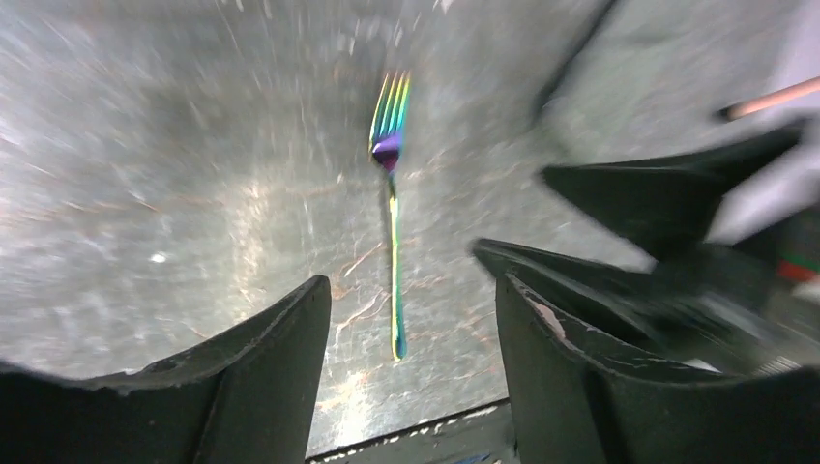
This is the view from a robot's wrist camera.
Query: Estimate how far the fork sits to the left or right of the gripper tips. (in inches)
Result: left 0.6
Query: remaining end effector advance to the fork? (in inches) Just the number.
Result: 5.5
